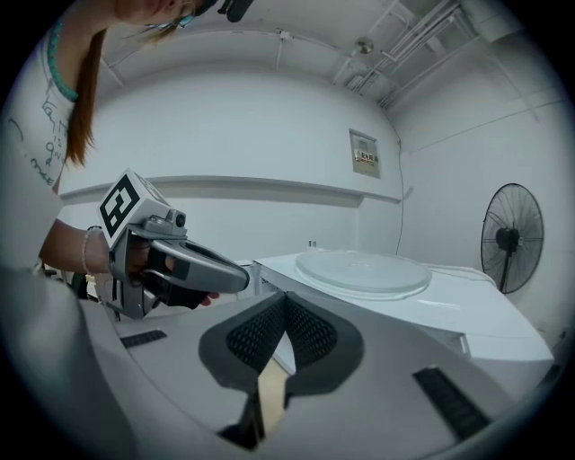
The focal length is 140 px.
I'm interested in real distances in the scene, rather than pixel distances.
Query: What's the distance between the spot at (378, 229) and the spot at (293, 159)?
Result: 120.2 cm
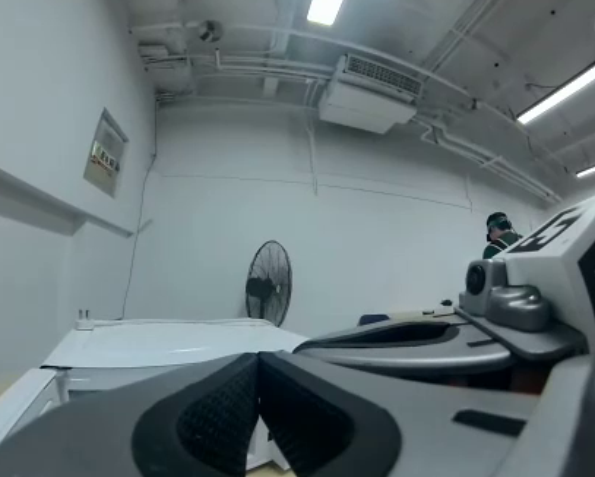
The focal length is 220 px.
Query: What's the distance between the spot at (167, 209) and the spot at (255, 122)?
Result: 135.5 cm
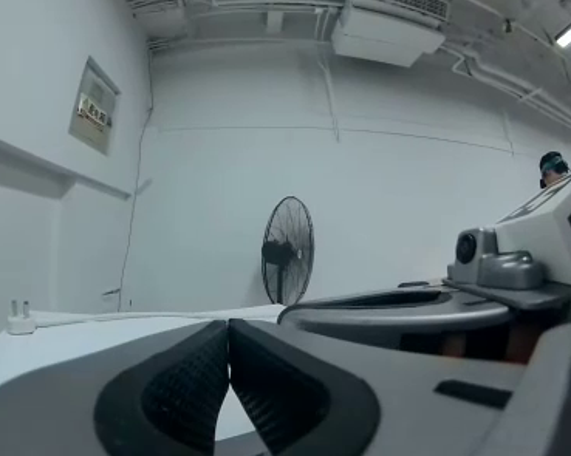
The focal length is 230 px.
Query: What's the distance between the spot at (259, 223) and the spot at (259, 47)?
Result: 175.6 cm
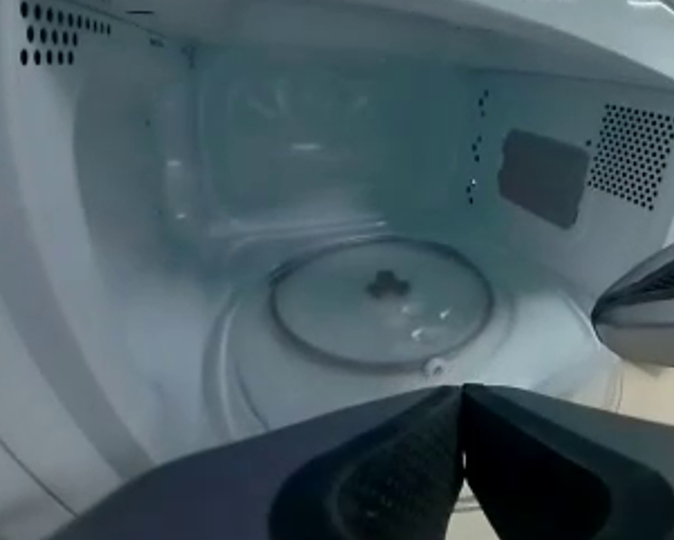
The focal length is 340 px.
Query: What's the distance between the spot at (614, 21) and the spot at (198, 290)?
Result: 30.2 cm
